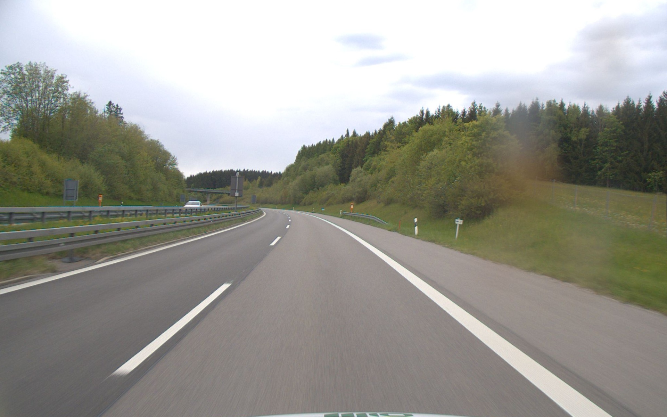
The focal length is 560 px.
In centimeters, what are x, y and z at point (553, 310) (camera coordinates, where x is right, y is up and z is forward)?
(321, -151, 840)

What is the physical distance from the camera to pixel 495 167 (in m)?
37.0

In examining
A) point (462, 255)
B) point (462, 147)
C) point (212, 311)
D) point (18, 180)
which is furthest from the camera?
point (18, 180)

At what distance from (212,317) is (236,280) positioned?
13.2 ft

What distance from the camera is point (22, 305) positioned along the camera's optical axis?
8.80m

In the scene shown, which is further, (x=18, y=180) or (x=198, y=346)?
(x=18, y=180)

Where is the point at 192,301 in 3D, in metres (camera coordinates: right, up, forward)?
(-2.39, -1.50, 9.19)

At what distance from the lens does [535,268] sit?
554 inches

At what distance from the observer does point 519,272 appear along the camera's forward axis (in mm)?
13501

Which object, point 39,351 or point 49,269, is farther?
point 49,269

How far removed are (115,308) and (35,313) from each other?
1075 millimetres

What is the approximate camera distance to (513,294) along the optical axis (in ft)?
32.7

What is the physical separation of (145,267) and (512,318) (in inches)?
390

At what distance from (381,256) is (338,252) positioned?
1.94 m

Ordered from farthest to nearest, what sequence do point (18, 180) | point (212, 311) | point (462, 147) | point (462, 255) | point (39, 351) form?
point (18, 180), point (462, 147), point (462, 255), point (212, 311), point (39, 351)

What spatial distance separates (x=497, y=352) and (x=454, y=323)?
1.38m

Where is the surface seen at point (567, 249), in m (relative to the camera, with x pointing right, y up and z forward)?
(8.00, -1.47, 19.64)

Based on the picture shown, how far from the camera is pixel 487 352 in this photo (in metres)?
5.94

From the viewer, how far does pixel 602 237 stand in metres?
21.5

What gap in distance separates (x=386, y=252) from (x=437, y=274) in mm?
6355

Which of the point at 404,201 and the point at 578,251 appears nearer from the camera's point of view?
the point at 578,251

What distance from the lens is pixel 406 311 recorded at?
8260 millimetres

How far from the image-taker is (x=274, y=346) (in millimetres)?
6136
